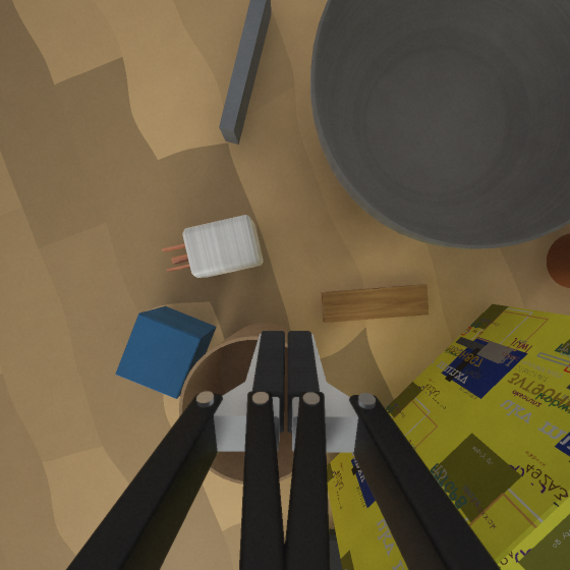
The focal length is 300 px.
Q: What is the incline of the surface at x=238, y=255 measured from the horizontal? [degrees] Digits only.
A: 1
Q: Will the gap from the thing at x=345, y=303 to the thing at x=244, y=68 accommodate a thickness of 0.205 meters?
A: nope
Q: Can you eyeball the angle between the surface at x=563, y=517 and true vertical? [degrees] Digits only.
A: 90
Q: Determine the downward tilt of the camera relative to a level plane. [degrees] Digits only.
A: 88
